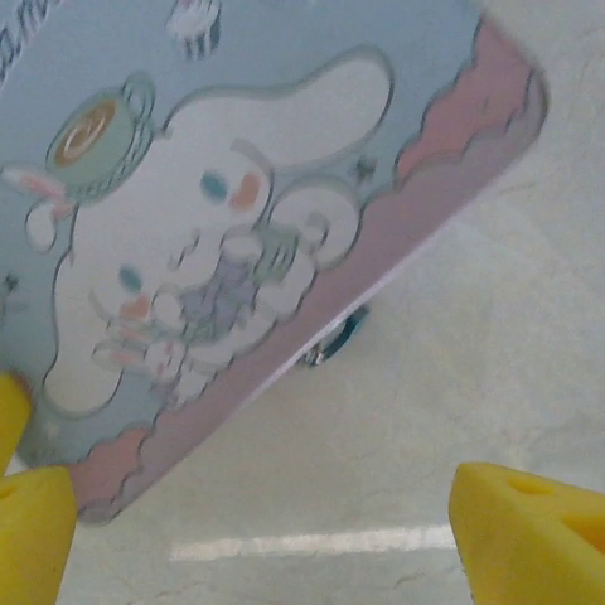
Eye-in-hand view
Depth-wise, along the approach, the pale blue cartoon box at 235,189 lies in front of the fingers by 5.0cm.
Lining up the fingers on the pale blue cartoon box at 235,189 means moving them 0.6cm left and 4.5cm up.
